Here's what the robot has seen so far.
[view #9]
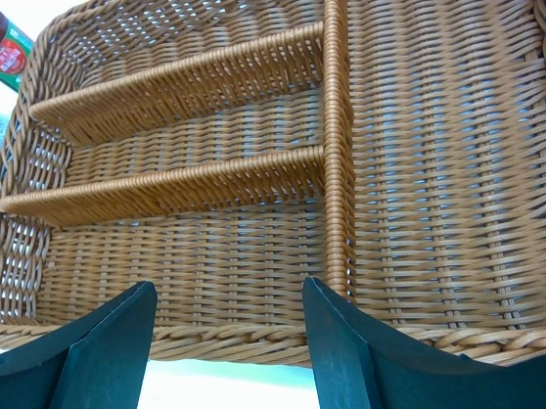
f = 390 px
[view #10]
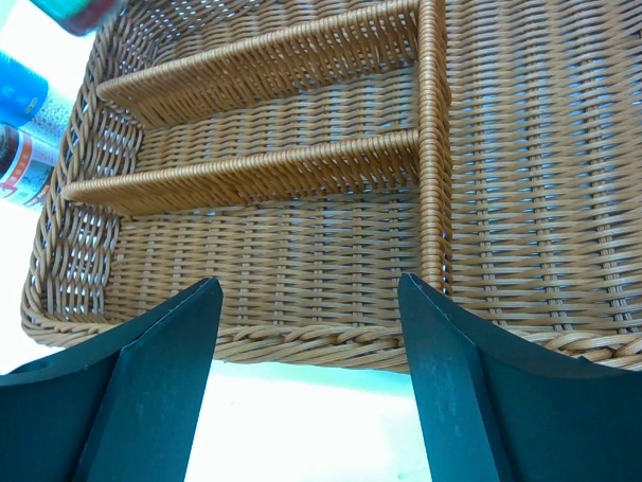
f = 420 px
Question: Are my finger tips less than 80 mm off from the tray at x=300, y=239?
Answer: Nope

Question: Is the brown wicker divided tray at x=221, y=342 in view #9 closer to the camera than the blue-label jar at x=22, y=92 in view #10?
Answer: Yep

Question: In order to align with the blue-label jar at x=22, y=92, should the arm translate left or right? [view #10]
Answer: Left

